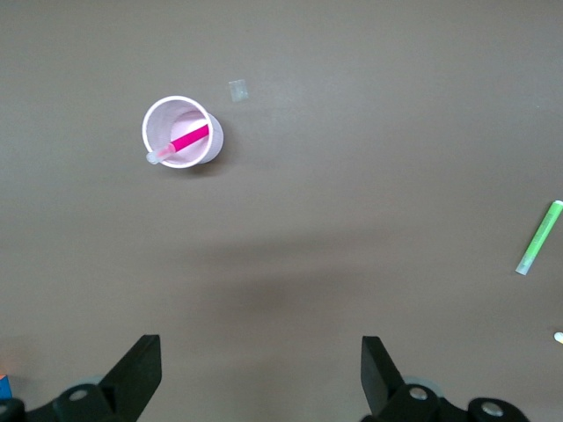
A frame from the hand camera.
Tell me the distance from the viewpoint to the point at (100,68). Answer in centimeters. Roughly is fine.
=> 51 cm
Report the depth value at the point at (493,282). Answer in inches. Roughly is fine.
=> 22 in
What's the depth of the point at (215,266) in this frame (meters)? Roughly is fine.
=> 0.56 m
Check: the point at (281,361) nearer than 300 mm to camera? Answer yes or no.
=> No
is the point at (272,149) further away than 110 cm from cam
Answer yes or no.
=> No
